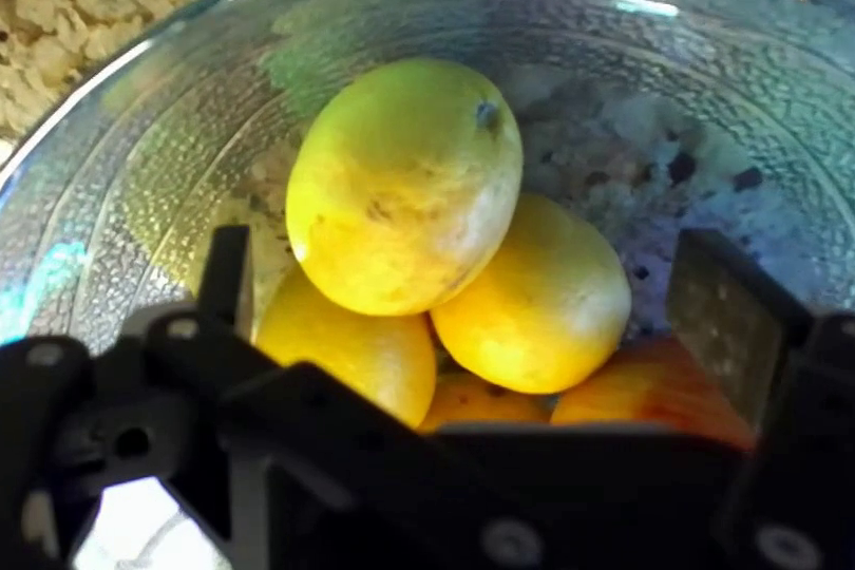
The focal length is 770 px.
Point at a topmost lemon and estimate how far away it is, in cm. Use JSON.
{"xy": [407, 167], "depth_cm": 17.7}
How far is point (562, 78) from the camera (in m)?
0.239
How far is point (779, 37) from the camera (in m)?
0.169
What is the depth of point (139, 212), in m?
0.214
